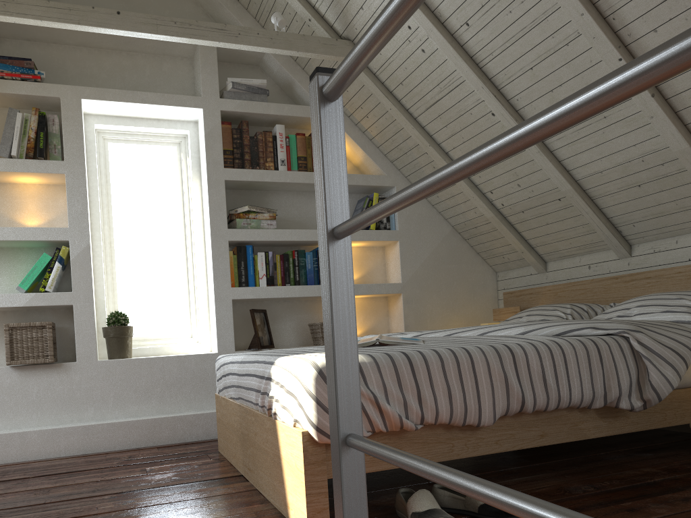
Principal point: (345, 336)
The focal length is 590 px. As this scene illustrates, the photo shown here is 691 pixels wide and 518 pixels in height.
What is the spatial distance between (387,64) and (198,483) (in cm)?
215

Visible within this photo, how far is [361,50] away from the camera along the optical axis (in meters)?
0.60

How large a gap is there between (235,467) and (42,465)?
0.99 metres

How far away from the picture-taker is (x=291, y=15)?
10.1ft

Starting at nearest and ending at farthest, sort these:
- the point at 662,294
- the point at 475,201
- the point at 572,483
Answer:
the point at 572,483, the point at 662,294, the point at 475,201

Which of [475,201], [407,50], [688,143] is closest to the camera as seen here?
[688,143]

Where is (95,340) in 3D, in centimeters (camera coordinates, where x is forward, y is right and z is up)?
(299, -126, -2)

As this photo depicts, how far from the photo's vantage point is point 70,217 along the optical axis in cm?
296

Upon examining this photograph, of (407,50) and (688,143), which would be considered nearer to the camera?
(688,143)

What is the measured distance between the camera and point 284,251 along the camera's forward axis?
3.56 m

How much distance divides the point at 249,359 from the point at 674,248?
1.93 m

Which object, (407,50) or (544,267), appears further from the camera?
(544,267)

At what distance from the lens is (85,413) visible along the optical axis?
2.96 m

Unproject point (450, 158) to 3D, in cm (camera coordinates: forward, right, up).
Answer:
(320, 57, 96)

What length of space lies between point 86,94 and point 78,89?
0.14ft

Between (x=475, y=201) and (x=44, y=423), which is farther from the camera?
(x=475, y=201)

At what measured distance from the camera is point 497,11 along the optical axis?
2.28 m

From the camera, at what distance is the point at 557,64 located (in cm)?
230

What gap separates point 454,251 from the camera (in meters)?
3.75

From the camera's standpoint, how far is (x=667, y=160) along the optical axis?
2330 mm

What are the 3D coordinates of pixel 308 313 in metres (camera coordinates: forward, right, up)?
(3.61, -0.23, 0.14)

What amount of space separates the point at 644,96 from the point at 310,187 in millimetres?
1895

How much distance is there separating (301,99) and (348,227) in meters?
3.14
